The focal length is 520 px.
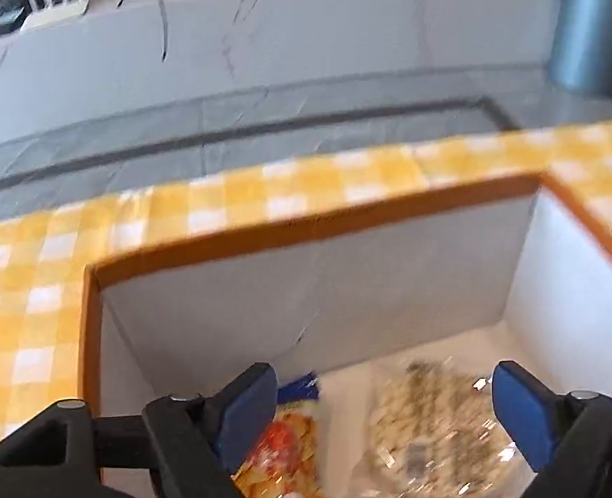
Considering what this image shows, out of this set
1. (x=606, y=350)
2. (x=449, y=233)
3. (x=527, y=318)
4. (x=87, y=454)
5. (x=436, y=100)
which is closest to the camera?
(x=87, y=454)

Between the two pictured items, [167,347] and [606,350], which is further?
[167,347]

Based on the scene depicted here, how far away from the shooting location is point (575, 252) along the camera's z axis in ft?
0.686

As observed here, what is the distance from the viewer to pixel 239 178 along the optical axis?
1.409 ft

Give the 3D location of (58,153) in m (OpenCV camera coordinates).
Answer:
(-0.656, -0.244, 1.252)

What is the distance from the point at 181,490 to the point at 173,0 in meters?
1.350

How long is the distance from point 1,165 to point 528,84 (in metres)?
1.518

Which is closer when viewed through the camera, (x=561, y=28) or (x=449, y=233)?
(x=449, y=233)

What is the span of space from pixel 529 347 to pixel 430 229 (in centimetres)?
9.5

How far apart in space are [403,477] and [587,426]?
153 millimetres

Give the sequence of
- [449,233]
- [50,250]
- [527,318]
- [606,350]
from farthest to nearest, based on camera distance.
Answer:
1. [50,250]
2. [527,318]
3. [449,233]
4. [606,350]

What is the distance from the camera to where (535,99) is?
1333 millimetres

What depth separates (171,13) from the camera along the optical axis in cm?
121.4

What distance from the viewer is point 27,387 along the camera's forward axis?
0.946 feet

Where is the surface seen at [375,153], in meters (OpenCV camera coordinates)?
(0.059, -0.083, 0.446)

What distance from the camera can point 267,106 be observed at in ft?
4.383

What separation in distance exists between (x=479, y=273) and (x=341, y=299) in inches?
2.95

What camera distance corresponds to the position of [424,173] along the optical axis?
42.1cm

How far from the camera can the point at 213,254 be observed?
217 millimetres

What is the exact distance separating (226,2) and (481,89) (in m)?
0.737

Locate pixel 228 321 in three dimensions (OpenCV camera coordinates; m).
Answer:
(-0.037, 0.034, 0.241)

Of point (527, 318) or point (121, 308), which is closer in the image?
point (121, 308)

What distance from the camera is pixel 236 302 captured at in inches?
9.29
